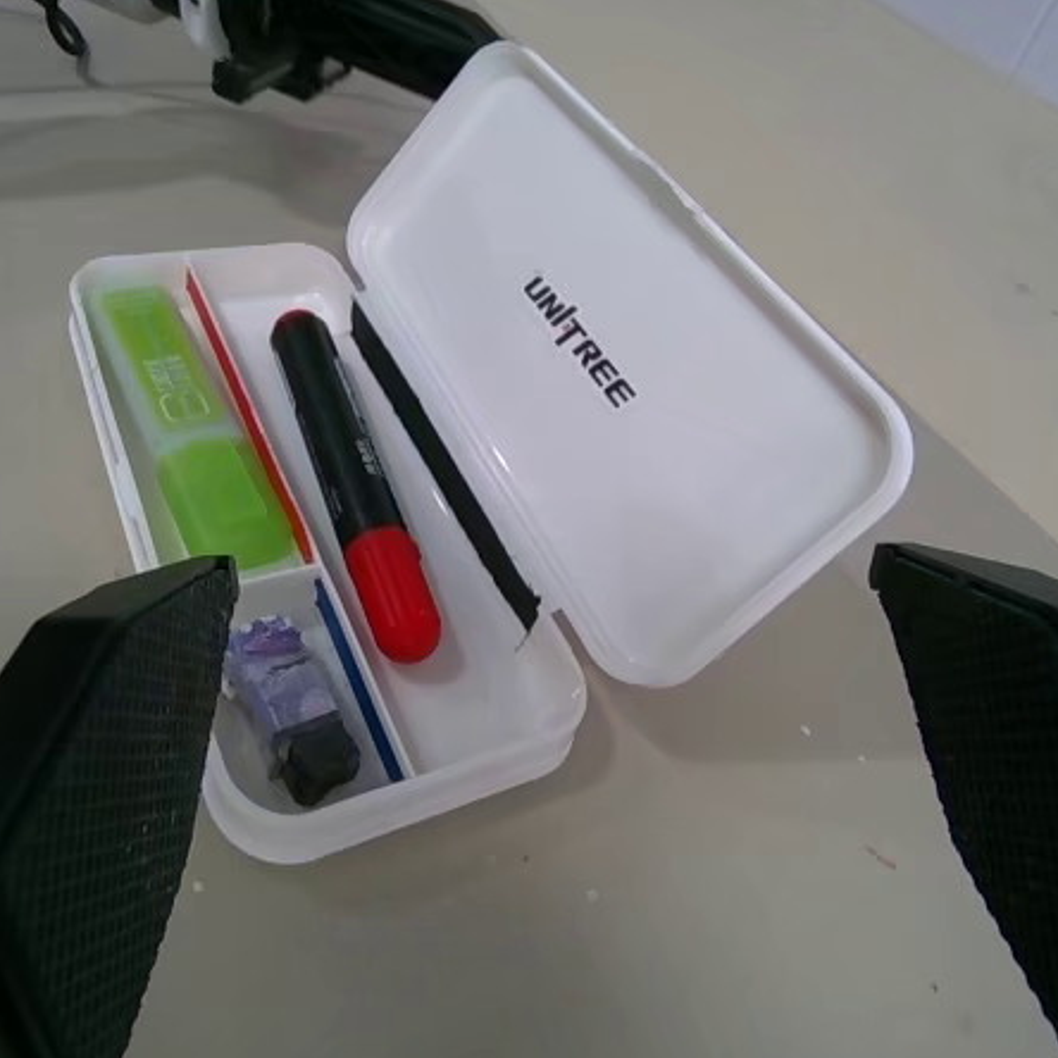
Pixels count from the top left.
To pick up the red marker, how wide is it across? ~1.8 centimetres.
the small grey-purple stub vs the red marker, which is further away The red marker.
